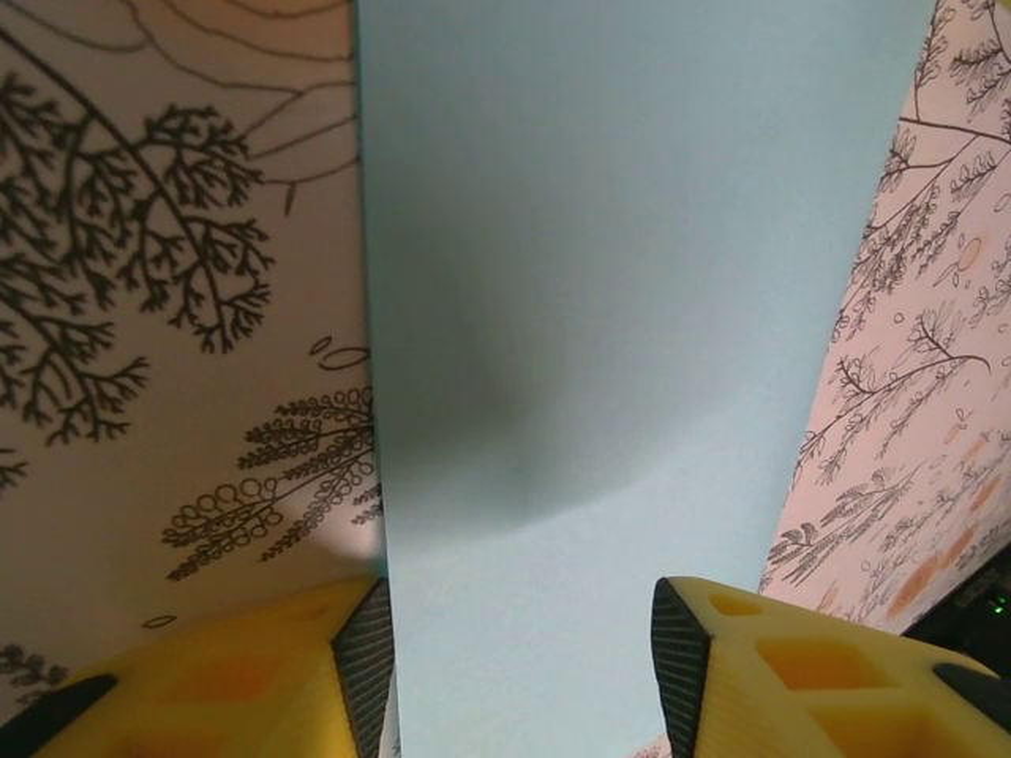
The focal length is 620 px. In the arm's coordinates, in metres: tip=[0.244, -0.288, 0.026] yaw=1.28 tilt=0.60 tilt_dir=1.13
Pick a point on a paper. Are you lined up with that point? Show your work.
Paper: at (522, 681)
Where the gripper would land, going straight down: (482, 557)
Gap right in the picture: about 0.008 m
Gap up in the picture: about -0.043 m
Picture right, in the arm's axes = (cos(yaw), sin(yaw)) = (cos(1.28), sin(1.28)) = (0.287, 0.958)
Picture up, in the arm's axes = (-sin(yaw), cos(yaw)) = (-0.958, 0.287)
Move = gap right * picture right + gap up * picture up = 0.008 * (0.287, 0.958) + (-0.043) * (-0.958, 0.287) = (0.043, -0.005) m
New position = tip + move = (0.244, -0.288) + (0.043, -0.005) = (0.287, -0.293) m
Distance to move = sqrt(0.043^2 + (-0.005)^2) = 0.043 m
Lined up (within 0.02 m)? 0.043 >= 0.02, so no
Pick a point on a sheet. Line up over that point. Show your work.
Sheet: at (632, 316)
Where the gripper would land, going straight down: (482, 557)
Gap right in the picture: about 0.028 m
Gap up in the picture: about 0.036 m
Picture right, in the arm's axes = (cos(yaw), sin(yaw)) = (cos(1.28), sin(1.28)) = (0.287, 0.958)
Picture up, in the arm's axes = (-sin(yaw), cos(yaw)) = (-0.958, 0.287)
Move = gap right * picture right + gap up * picture up = 0.028 * (0.287, 0.958) + 0.036 * (-0.958, 0.287) = (-0.026, 0.037) m
New position = tip + move = (0.244, -0.288) + (-0.026, 0.037) = (0.218, -0.251) m
Distance to move = sqrt((-0.026)^2 + 0.037^2) = 0.045 m
Lined up before the move (within 0.02 m)? 0.045 >= 0.02, so no
